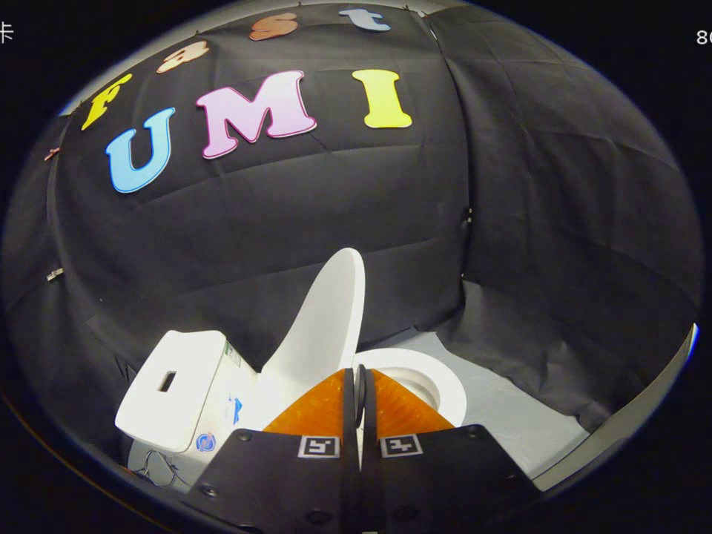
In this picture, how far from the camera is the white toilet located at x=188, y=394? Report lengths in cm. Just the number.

28.6

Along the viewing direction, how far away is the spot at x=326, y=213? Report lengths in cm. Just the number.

78.5

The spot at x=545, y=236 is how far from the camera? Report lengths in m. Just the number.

0.630

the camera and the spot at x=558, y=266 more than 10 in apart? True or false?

True

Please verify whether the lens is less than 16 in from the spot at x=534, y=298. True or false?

False

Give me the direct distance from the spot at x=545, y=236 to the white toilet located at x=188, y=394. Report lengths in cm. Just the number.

109.6

